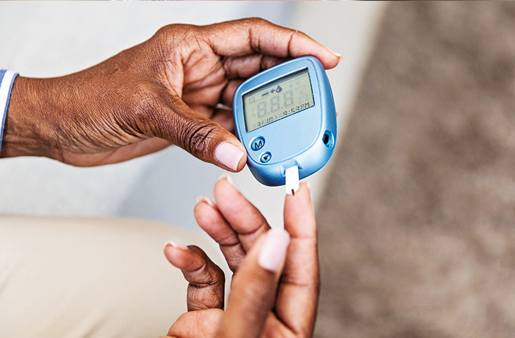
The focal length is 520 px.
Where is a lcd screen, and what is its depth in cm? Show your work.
Pixel: (277, 100)
Edges: (244, 117), (310, 82)
Size in the image = sqrt((310 - 244)^2 + (117 - 82)^2) = 75 px
True size ≈ 4.4 cm
Depth = focal length * true size / size in the image = 520 * 4.4 / 75 = 30.5 cm
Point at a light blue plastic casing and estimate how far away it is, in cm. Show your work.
Pixel: (290, 129)
Edges: (272, 186), (311, 56)
Size in the image = sqrt((311 - 272)^2 + (186 - 56)^2) = 136 px
True size ≈ 7.6 cm
Depth = focal length * true size / size in the image = 520 * 7.6 / 136 = 29.1 cm
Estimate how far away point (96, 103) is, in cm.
29.9
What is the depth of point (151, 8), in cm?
43.0
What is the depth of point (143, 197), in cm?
41.8
